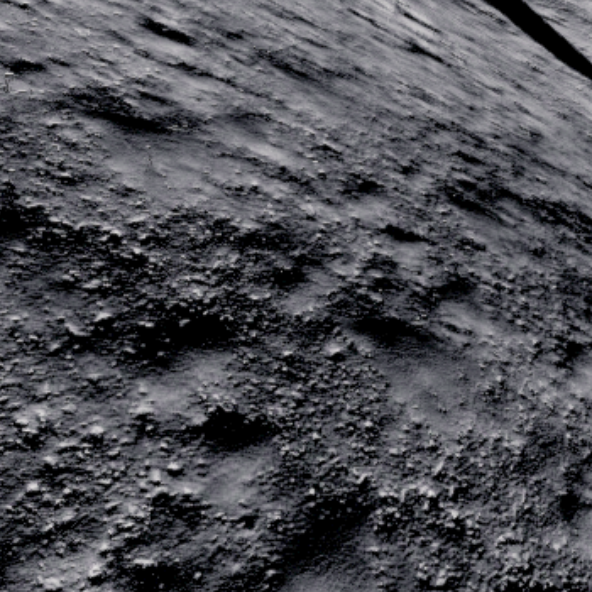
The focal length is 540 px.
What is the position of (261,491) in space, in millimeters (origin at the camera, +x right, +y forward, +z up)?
(-240, 5010, -1606)

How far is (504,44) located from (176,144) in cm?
1959

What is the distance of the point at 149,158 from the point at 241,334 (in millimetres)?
2628

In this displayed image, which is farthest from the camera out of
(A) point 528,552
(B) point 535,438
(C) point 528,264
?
(C) point 528,264

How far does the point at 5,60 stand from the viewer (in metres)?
6.86

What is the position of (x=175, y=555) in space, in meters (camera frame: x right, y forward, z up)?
(-0.82, 4.50, -1.84)

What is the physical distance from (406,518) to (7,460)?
10.9ft

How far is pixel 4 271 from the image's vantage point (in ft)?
17.2

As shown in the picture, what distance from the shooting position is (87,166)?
6.36 metres

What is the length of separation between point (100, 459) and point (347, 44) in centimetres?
1075

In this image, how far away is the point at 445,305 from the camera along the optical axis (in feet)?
24.5

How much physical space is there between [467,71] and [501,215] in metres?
7.48

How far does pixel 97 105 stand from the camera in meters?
7.04

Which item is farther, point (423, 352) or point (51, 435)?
point (423, 352)

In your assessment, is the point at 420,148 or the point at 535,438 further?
the point at 420,148

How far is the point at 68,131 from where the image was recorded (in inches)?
259

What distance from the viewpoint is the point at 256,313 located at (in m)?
6.06

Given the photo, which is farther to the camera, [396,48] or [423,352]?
[396,48]

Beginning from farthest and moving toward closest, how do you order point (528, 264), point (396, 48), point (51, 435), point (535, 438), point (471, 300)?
1. point (396, 48)
2. point (528, 264)
3. point (471, 300)
4. point (535, 438)
5. point (51, 435)

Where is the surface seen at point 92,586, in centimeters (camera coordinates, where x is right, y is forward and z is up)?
(-129, 421, -186)

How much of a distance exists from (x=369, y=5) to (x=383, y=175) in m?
9.08

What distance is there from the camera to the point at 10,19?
7391 mm

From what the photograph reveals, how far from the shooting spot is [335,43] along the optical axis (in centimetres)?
1193
